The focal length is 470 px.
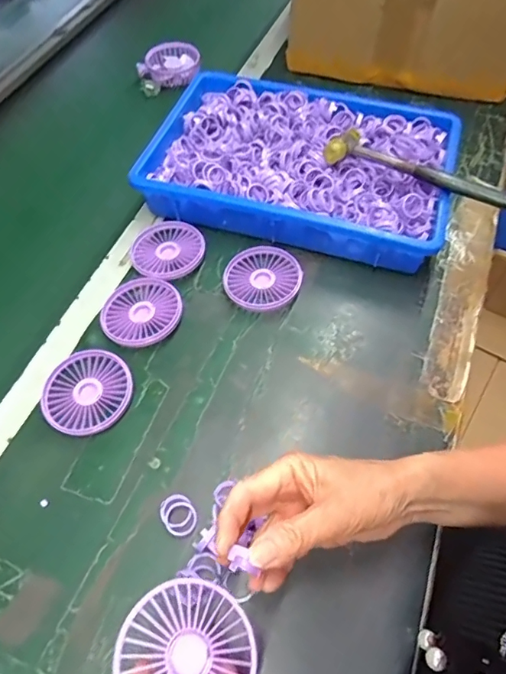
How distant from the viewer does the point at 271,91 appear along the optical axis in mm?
644

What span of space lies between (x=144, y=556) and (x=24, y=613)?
0.333 feet

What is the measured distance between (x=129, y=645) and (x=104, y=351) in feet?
0.908

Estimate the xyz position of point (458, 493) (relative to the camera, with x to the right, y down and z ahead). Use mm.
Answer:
(148, 113, 340)

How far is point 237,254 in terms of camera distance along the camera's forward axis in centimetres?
56.1

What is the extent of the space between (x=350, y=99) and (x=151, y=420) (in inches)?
19.04

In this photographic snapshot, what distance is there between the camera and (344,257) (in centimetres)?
55.5

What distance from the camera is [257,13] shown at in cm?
112.6

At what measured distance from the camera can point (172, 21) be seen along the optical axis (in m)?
1.109

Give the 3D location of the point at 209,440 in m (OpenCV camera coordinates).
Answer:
(-0.041, 0.099, 0.450)

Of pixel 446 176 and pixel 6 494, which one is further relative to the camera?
pixel 446 176

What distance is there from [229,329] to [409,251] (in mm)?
212

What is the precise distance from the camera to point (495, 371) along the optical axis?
2.900ft

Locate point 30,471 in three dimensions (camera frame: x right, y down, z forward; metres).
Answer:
(-0.204, 0.123, 0.433)

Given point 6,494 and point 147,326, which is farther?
point 147,326

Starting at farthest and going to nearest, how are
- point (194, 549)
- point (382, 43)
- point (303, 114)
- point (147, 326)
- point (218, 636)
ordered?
point (382, 43), point (303, 114), point (147, 326), point (194, 549), point (218, 636)

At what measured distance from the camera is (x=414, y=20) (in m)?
0.650

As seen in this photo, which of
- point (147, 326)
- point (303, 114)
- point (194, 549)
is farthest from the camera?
point (303, 114)

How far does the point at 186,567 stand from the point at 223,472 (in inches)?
3.34

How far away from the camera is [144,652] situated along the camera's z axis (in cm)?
28.4

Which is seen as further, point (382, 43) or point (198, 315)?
point (382, 43)

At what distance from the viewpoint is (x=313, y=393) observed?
478 mm

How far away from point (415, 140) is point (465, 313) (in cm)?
23.1
